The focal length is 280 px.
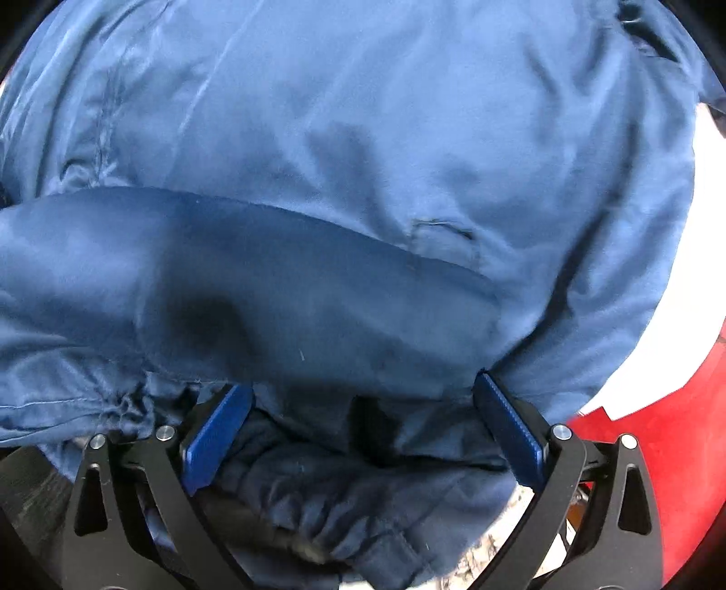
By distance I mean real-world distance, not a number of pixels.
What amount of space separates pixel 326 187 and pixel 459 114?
0.196ft

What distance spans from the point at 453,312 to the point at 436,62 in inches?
4.08

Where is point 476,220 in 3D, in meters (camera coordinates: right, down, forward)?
(0.045, -0.029, 0.101)

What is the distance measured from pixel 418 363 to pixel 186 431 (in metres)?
0.091

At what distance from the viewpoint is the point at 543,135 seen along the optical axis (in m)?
0.084

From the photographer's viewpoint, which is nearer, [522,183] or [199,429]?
[199,429]

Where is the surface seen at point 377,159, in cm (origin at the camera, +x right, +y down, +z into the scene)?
(0.5, -4.8, 9.2)

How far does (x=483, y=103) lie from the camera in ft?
0.276

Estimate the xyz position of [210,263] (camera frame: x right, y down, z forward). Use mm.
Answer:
(-60, -12, 96)

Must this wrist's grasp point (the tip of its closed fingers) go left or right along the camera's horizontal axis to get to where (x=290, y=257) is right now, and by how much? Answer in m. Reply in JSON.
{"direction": "left", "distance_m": 0.028}

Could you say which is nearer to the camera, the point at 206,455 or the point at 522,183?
the point at 206,455

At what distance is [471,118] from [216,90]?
0.104 meters

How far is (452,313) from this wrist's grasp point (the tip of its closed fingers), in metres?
0.050

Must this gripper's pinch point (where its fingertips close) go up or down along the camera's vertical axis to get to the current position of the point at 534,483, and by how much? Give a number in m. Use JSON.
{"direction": "down", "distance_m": 0.019}

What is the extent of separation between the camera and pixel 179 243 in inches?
3.70

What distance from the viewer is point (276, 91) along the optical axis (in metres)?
0.083

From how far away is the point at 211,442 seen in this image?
0.069m

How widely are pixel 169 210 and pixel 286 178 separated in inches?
2.13

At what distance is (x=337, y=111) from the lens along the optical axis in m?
0.087

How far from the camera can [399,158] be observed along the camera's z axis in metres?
0.092

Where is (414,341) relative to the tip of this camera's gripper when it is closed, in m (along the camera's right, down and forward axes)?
(0.019, -0.017, -0.022)

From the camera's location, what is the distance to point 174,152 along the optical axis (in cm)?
8.8

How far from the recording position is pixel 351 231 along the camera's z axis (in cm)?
10.5

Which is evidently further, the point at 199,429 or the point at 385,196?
the point at 385,196

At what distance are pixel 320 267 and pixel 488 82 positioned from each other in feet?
0.341
